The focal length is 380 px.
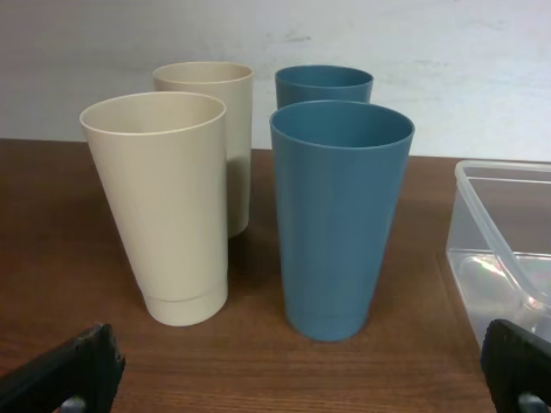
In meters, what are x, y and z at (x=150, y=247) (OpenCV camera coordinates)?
(-0.085, 0.028, 0.268)

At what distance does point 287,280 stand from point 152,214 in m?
0.11

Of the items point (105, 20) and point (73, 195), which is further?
point (105, 20)

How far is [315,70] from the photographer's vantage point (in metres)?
0.37

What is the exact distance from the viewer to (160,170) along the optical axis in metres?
0.23

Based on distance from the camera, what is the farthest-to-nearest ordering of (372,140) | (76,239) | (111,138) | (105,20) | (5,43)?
(5,43) → (105,20) → (76,239) → (372,140) → (111,138)

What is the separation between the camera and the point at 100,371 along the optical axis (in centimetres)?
8.9

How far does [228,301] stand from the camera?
33.6 cm

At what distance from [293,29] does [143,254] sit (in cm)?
40.4

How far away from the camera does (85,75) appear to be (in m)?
0.61

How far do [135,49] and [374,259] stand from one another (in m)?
0.50

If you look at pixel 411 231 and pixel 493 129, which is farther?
pixel 493 129

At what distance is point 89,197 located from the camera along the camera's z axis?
501 millimetres

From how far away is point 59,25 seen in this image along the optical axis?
1.888 ft

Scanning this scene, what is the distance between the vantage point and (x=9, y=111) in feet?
2.16

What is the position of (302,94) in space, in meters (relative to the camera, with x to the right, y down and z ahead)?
(0.023, -0.094, 0.319)

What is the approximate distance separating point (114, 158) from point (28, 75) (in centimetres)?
52.1

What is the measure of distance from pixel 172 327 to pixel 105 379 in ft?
0.76

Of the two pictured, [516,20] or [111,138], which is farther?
[516,20]

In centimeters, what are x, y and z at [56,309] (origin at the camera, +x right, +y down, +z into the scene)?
(-18.4, 8.7, 33.4)

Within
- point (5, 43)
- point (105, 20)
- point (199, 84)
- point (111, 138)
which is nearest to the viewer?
point (111, 138)

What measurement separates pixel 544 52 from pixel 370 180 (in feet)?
1.60

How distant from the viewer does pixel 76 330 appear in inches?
12.32
